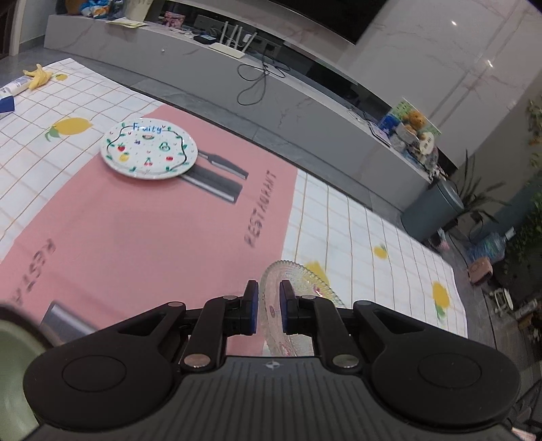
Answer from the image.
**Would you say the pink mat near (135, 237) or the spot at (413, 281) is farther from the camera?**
spot at (413, 281)

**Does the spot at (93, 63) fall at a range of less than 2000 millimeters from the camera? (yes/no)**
yes

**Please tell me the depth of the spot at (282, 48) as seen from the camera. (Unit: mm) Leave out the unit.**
1259

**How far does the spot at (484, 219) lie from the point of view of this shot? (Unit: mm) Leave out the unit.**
1743

